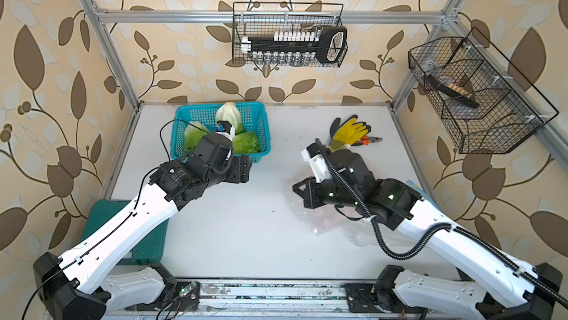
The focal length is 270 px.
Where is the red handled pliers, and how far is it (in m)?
(365, 140), 1.078 m
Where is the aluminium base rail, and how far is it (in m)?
(271, 309), 0.747 m
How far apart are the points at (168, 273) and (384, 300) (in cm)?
53.3
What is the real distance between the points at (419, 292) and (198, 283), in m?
0.546
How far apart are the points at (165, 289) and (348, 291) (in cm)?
49.1
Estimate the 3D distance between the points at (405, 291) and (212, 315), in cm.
48.0
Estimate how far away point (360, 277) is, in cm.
78.9
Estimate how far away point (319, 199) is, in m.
0.629
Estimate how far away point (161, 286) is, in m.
0.628
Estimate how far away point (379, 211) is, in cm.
49.1
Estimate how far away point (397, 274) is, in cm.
65.0
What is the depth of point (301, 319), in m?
0.722
